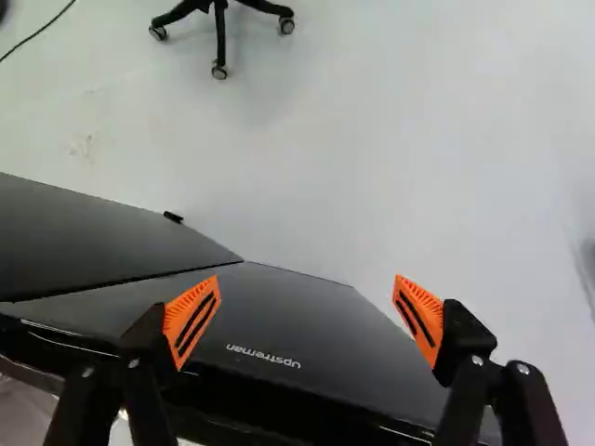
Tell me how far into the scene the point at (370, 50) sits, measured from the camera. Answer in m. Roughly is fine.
roughly 1.02 metres
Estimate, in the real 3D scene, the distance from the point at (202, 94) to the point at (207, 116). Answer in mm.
roughly 115 millimetres
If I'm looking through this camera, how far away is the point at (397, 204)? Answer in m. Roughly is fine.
roughly 0.95 metres
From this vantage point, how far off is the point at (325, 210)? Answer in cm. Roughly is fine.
roughly 96 centimetres
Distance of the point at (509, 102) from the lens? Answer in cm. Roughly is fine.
roughly 98 centimetres
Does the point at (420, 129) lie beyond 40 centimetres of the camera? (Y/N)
Y
